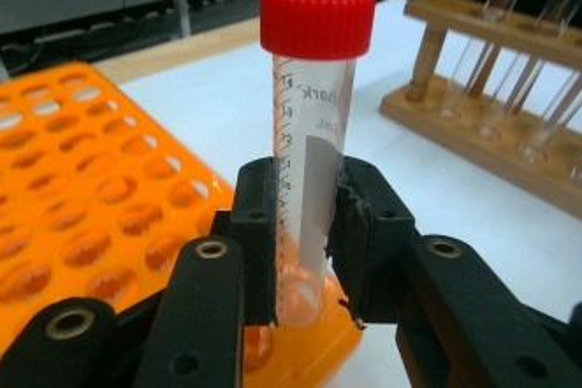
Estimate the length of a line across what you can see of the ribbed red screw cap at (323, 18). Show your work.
Physical size ≈ 1.8 cm
Edge pixels: (261, 18), (371, 18)
Size in the image = 371 - 261 = 110 px
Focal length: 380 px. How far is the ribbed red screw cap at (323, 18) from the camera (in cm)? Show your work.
Distance = focal length · physical size / size in the image = 380 · 1.8 / 110 = 6.2 cm
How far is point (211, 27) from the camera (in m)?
1.994
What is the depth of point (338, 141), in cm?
7.4
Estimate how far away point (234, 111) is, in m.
0.300
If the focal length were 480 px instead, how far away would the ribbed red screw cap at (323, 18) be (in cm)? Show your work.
Distance = focal length · physical size / size in the image = 480 · 1.8 / 110 = 7.9 cm
